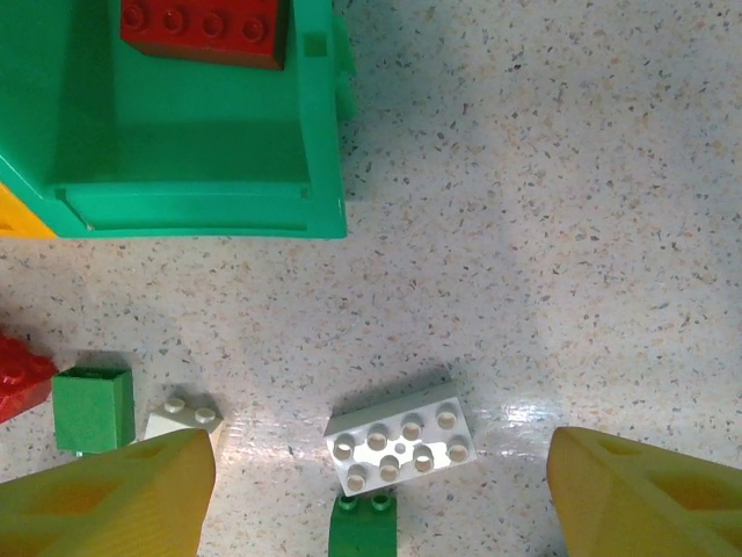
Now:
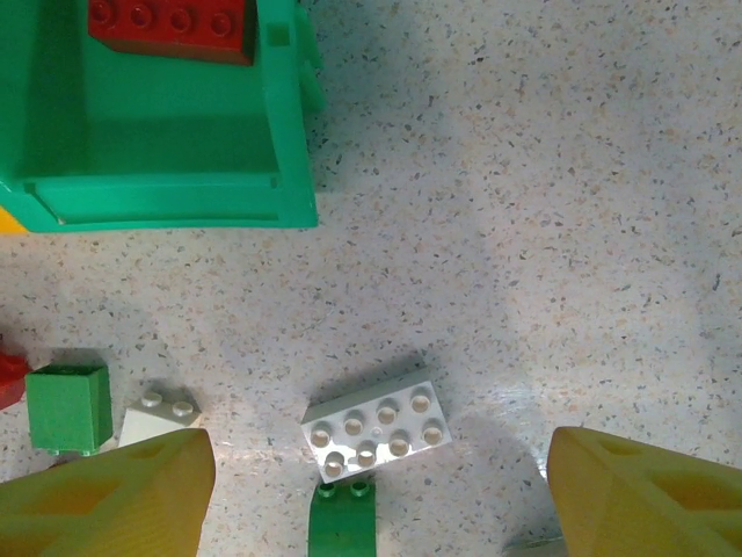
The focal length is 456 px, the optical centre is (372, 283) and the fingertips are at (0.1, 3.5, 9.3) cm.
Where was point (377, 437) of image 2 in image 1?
[401, 452]
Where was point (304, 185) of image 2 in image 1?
[334, 195]
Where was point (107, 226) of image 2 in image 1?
[134, 233]
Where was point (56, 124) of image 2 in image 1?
[86, 130]
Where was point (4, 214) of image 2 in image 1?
[33, 218]
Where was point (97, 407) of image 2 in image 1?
[121, 411]
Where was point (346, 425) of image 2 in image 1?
[369, 438]
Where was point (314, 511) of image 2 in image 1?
[334, 522]
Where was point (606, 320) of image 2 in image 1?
[642, 339]
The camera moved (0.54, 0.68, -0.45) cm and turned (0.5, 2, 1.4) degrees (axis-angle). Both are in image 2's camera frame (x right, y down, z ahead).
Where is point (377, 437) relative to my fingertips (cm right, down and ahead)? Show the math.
Match in image 1: (401, 452)
Lens distortion: small
Without the rotation = (401, 452) rotated by (-0.5, -2, -1.4) degrees = (389, 456)
Disparity in y = 456 - 437 = 19 px
Pixels from centre = 456 - 283 = 173 px
Depth = (focal length * move down - pixels from centre * move ahead) / disparity = (456 * 0.68 - 173 * (-0.45)) / 19 = (310.08 - (-77.85)) / 19 = 387.93 / 19 = 20.4 cm
Right of the camera = (x - centre x) * depth / focal length = (377 - 372) * 20.4 / 456 = 0.2 cm
Down from the camera = (y - centre y) * depth / focal length = (437 - 283) * 20.4 / 456 = 6.9 cm
From the fingertips = (right, down, depth) - fingertips = (0.2, 6.9, 20.4) - (0.1, 3.5, 9.3) = (0.1, 3.4, 11.1) cm
Would closing now pinch that exact spot? no
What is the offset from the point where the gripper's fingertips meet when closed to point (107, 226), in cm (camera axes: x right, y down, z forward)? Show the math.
Match in image 1: (134, 233)
Lens distortion: small
Without the rotation = (134, 233) rotated by (-0.5, -2, -1.4) degrees = (112, 242)
Disparity in y = 242 - 226 = 16 px
Pixels from centre = 242 - 283 = -41 px
Depth = (focal length * move down - pixels from centre * move ahead) / disparity = (456 * 0.68 - (-41) * (-0.45)) / 16 = (310.08 - 18.45) / 16 = 291.63 / 16 = 18.2 cm
Right of the camera = (x - centre x) * depth / focal length = (107 - 372) * 18.2 / 456 = -10.6 cm
Down from the camera = (y - centre y) * depth / focal length = (226 - 283) * 18.2 / 456 = -2.3 cm
From the fingertips = (right, down, depth) - fingertips = (-10.6, -2.3, 18.2) - (0.1, 3.5, 9.3) = (-10.7, -5.8, 8.9) cm
Would closing now pinch that exact spot? no
